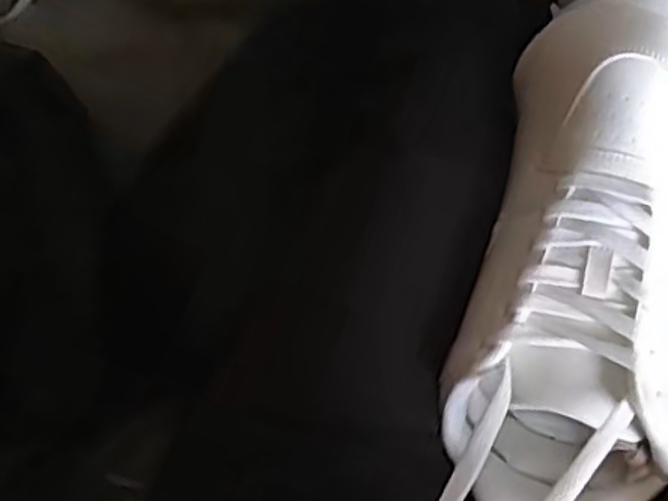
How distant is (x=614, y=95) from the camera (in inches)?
15.26

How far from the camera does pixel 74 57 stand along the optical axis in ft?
3.134

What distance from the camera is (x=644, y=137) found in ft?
1.262

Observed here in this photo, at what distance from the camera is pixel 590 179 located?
381 millimetres

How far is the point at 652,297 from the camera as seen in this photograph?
14.12 inches

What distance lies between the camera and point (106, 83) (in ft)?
3.062

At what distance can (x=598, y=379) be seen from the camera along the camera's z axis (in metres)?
0.354

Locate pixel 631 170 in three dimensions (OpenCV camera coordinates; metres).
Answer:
(0.140, -0.038, 0.382)

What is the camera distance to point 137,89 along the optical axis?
92.6 centimetres

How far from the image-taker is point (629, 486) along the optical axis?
0.372 metres
